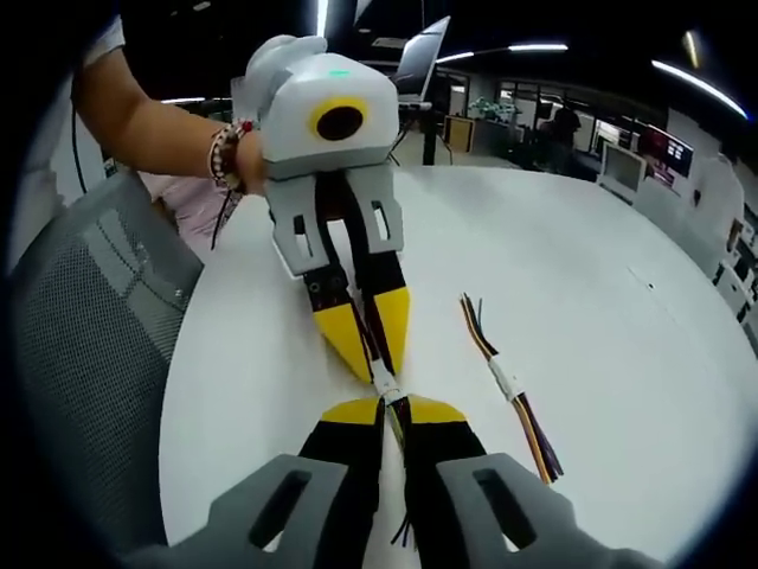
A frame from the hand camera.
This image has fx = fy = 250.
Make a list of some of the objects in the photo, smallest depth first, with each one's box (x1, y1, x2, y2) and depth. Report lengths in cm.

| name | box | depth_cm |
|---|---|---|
| beaded bracelet | [208, 120, 252, 191] | 15.2 |
| monitor | [537, 102, 553, 120] | 296.7 |
| green plant | [468, 97, 520, 122] | 407.5 |

